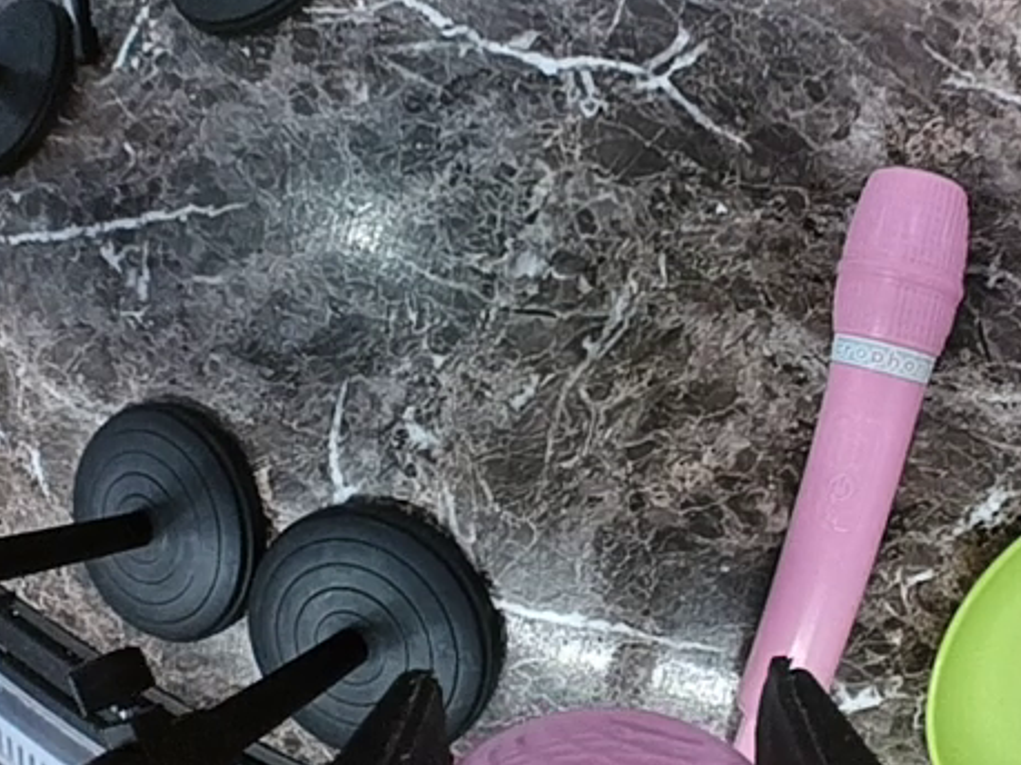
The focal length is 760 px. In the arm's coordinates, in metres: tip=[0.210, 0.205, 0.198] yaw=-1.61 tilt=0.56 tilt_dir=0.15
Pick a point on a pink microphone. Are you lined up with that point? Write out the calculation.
Pink microphone: pixel (904, 252)
Going straight down, the gripper lands at: (663, 510)
Gap right in the picture ≈ 0.083 m
Gap up in the picture ≈ 0.088 m
Picture right, in the arm's axes = (cos(yaw), sin(yaw)) = (cos(-1.61), sin(-1.61)) = (-0.039, -0.999)
Picture up, in the arm's axes = (-sin(yaw), cos(yaw)) = (0.999, -0.039)
Move = gap right × picture right + gap up × picture up = 0.083 × (-0.039, -0.999) + 0.088 × (0.999, -0.039) = (0.085, -0.086) m
Target = tip + move = (0.210, 0.205) + (0.085, -0.086) = (0.295, 0.119) m
Distance to move = √(0.085² + (-0.086)²) = 0.121 m
Lined up (within 0.02 m)? 0.121 ≥ 0.02, so no
